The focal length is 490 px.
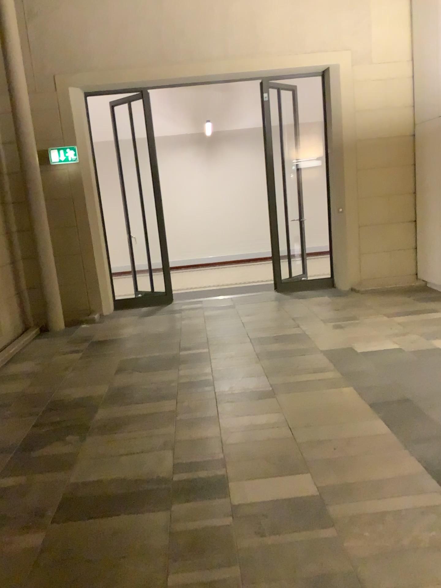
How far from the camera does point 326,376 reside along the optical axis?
401cm

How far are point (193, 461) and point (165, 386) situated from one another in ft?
4.12

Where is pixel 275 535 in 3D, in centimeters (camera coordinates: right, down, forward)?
(25, 111, 219)

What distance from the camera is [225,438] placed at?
3135 millimetres

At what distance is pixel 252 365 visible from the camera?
4406 millimetres

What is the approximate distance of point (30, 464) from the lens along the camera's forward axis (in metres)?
3.02

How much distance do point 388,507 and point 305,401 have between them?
1285mm

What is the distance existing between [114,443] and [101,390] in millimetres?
979

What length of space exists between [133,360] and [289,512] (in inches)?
107

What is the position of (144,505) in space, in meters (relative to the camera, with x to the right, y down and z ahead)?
(-0.38, 1.12, 2.50)

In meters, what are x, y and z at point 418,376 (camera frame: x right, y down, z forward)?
(1.55, 0.69, 3.80)

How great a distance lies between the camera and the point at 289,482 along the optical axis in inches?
102

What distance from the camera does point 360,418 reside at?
10.6 feet

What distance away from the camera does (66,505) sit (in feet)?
8.40

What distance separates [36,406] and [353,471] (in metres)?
2.53

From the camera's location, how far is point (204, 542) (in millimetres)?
2191

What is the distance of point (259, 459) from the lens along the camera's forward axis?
2.85 metres
